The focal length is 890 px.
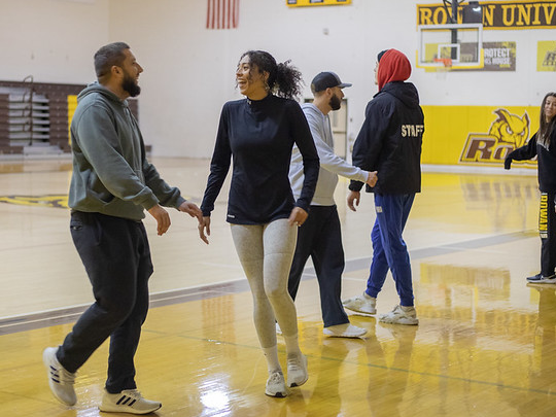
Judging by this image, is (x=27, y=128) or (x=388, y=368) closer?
(x=388, y=368)

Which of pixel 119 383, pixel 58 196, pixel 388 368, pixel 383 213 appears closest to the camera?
pixel 119 383

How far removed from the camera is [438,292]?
26.5 ft

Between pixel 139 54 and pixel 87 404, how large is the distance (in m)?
29.3

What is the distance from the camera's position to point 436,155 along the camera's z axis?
27.4 metres

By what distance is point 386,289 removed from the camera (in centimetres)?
829

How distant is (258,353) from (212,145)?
82.9 feet

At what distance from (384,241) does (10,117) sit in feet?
82.0

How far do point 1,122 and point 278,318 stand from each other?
85.1 feet

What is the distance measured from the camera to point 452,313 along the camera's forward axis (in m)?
7.23

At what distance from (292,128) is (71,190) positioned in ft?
4.12

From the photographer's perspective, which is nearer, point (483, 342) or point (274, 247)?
point (274, 247)

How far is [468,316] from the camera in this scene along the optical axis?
7113 millimetres

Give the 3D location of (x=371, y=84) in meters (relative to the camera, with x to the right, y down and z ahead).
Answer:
(2.91, -3.86, 27.93)

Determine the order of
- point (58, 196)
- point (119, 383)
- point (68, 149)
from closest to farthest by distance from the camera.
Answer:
point (119, 383)
point (58, 196)
point (68, 149)

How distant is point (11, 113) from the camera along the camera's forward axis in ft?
96.8

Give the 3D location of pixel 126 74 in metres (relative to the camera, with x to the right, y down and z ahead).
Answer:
(-0.78, -0.69, 4.53)

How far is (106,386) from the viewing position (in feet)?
15.0

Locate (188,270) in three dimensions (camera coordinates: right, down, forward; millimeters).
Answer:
(-898, 623, 8998)

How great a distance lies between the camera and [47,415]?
4442 mm

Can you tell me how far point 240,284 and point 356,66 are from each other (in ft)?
68.5

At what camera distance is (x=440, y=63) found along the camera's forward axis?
2394 cm

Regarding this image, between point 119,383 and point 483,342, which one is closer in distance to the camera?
point 119,383
